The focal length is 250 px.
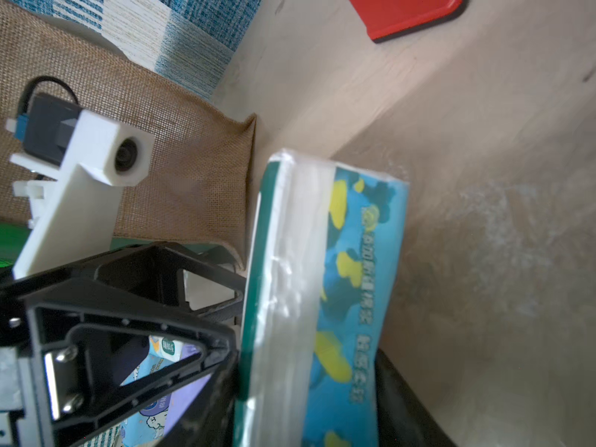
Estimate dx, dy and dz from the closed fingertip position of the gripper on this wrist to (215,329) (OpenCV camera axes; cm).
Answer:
(-4.7, 0.2, 3.8)

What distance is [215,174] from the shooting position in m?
0.31

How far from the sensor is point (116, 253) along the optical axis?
0.16 meters

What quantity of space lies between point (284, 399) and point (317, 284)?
0.03 metres

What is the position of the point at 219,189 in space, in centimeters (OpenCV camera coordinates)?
(-9.5, -3.9, 30.7)

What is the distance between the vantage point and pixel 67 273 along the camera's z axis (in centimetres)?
13.3

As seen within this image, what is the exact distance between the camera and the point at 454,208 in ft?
0.39

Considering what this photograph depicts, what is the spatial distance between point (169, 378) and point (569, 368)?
168mm

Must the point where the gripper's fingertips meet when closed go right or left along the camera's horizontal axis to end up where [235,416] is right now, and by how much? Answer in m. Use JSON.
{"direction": "left", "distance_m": 0.022}

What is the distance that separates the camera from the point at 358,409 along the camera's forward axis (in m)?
0.07

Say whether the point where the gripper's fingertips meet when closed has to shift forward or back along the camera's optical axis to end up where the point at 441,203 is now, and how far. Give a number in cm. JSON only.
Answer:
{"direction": "forward", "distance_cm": 2.9}

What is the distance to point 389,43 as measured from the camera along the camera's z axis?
6.51 inches

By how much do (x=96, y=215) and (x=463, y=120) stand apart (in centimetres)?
21.0

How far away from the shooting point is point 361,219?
0.08m

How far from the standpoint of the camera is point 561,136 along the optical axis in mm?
93

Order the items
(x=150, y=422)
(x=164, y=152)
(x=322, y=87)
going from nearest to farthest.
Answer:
1. (x=322, y=87)
2. (x=164, y=152)
3. (x=150, y=422)

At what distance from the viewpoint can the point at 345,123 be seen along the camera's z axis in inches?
7.36

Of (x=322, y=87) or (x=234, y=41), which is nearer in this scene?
(x=322, y=87)

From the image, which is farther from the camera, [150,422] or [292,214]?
[150,422]

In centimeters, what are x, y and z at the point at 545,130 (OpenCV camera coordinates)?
(9.9, -3.5, 9.7)

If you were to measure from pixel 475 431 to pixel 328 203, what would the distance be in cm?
10.9

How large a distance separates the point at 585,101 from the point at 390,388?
11.9 centimetres

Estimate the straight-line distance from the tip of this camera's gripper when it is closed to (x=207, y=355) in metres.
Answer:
0.07

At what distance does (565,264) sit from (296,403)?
0.10 meters

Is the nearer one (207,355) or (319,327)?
(319,327)

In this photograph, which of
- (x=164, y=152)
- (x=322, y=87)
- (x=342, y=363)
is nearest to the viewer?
(x=342, y=363)

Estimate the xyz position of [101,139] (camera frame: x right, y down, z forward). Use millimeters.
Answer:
(-105, -42, 138)
